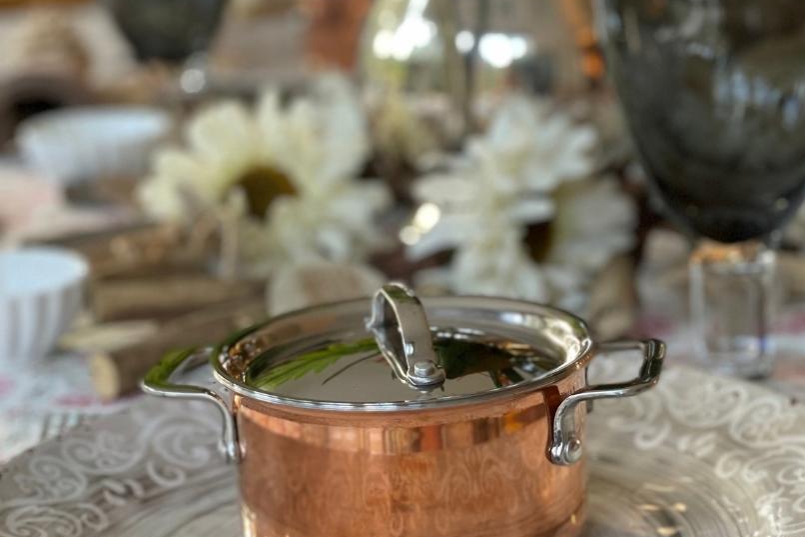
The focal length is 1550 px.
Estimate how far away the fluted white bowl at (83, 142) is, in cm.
103.3
